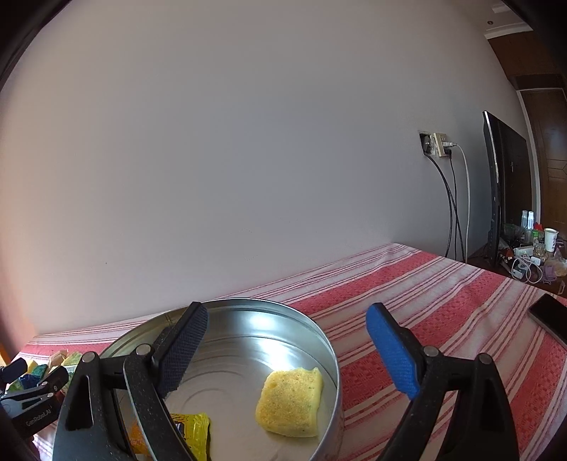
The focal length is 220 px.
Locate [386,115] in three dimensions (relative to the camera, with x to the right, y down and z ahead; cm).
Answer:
(28.1, -35.3, 48.0)

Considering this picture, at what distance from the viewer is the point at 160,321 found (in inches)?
9.93

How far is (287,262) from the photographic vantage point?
0.48 m

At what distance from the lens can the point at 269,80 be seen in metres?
0.38

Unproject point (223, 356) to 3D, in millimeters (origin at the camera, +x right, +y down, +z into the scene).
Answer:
(-80, 147, 253)

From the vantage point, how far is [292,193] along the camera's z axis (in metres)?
0.46

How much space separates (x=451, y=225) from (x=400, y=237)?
0.956 feet

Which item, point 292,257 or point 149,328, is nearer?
point 149,328

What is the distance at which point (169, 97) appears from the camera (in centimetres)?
33.3

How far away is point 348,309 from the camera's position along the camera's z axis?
0.32m

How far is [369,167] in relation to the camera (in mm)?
495

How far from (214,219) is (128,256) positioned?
21.2 centimetres

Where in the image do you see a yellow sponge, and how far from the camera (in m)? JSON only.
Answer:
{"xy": [291, 404], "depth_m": 0.137}

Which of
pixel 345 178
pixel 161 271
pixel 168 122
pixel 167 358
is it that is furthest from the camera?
pixel 345 178

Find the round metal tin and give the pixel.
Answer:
(329, 350)

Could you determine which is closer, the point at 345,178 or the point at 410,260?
the point at 410,260

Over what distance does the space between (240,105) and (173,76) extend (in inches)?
6.84

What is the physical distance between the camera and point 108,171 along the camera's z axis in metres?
0.33

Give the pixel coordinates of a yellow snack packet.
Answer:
[191,431]

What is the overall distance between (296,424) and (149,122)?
52.2cm
